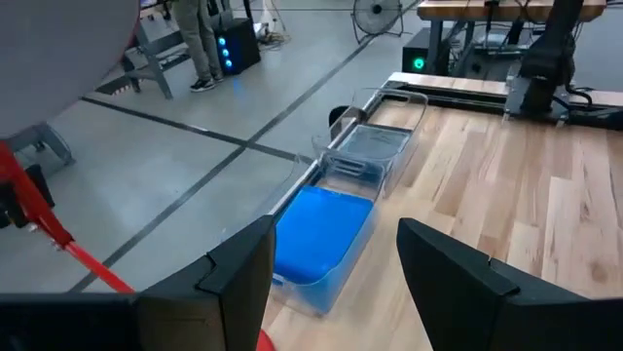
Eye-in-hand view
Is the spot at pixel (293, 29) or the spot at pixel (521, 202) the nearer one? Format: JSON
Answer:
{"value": "spot at pixel (521, 202)"}
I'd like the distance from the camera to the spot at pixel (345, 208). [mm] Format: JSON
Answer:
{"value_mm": 545}
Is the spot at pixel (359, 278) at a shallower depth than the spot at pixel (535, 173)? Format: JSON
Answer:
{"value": true}
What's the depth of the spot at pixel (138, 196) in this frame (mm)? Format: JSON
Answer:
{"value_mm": 2147}
